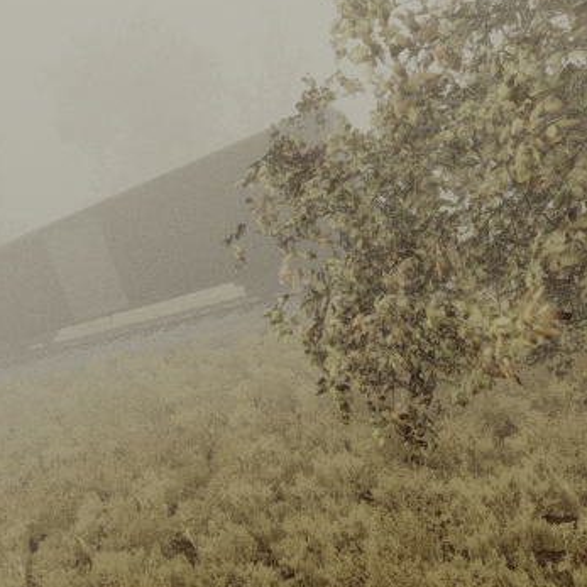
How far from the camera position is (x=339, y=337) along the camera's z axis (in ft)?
23.7

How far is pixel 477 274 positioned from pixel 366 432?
2.52m

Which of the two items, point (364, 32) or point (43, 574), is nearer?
point (364, 32)

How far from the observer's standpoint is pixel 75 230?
72.6 ft

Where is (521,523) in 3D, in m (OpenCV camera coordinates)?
(1.97, 2.05, 5.09)

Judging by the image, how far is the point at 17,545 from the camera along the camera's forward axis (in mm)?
7092

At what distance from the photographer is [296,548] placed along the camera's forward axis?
5.40 m

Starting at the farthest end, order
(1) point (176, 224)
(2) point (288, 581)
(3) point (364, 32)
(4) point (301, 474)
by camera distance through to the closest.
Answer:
(1) point (176, 224)
(4) point (301, 474)
(3) point (364, 32)
(2) point (288, 581)

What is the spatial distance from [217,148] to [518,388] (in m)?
33.9

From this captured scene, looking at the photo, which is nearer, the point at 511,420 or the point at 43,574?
the point at 43,574

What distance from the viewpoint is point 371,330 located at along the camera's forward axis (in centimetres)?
690

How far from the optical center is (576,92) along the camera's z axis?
18.0ft

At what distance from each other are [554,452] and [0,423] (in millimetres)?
13563

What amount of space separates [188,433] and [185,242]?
884cm

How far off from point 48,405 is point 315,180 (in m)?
10.2

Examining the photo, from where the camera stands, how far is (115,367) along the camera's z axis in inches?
680

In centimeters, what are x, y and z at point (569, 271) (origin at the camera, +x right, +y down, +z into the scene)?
(262, -20, 578)

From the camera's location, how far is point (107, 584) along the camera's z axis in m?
5.32

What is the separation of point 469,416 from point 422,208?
2.71 metres

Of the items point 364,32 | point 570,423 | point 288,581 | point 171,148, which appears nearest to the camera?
point 288,581

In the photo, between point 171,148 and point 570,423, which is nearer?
point 570,423

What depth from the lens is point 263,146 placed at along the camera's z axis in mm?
14994

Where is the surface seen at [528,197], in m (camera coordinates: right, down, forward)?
(2.39, -0.99, 6.18)
